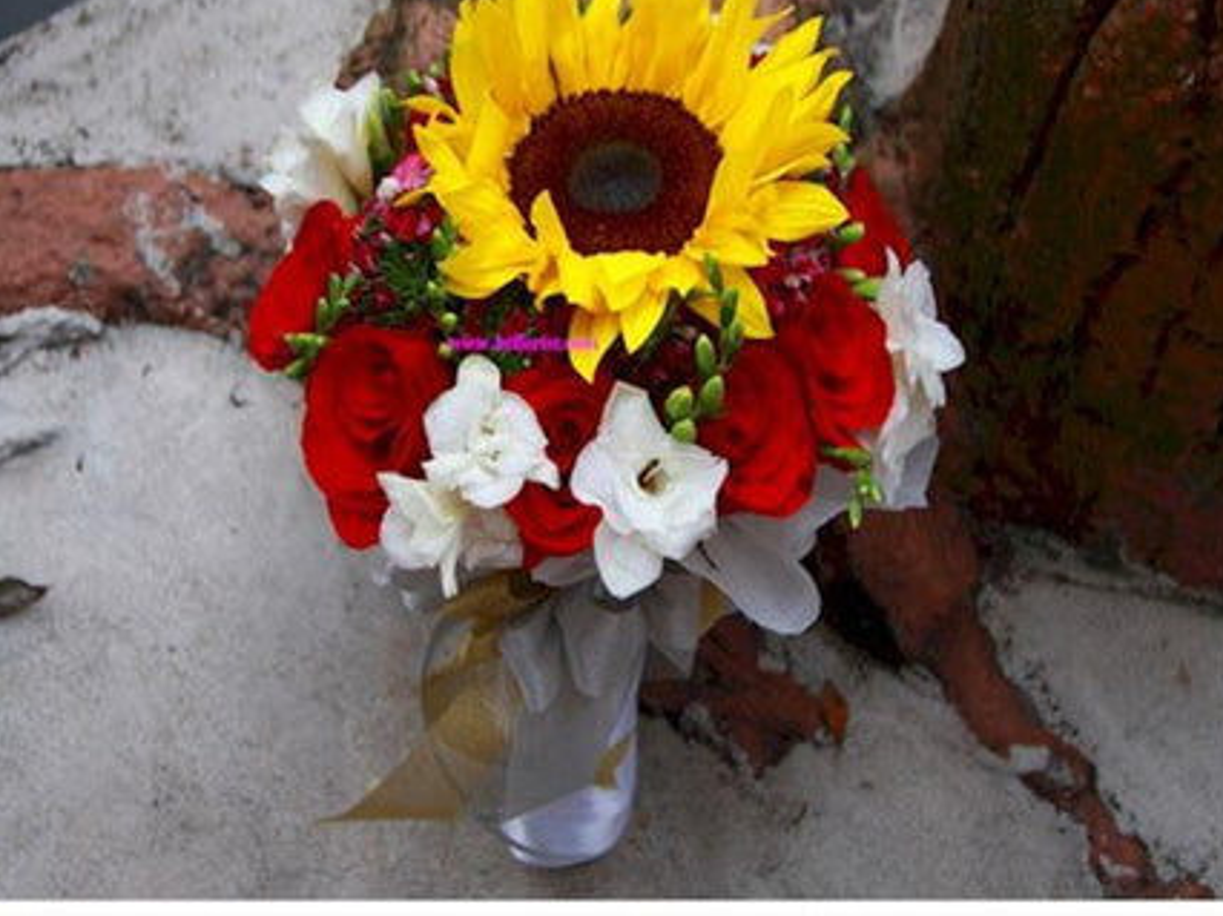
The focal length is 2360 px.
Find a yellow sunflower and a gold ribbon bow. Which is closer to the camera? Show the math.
Yellow sunflower: at (630, 145), depth: about 68.9 cm
Gold ribbon bow: at (475, 707), depth: about 79.5 cm
Compare the depths: 68.9 < 79.5
Closer to the camera: yellow sunflower
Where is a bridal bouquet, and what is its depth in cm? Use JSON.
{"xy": [595, 366], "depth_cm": 65.8}
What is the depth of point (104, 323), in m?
0.934
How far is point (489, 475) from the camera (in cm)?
65.1
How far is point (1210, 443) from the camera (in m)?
0.893
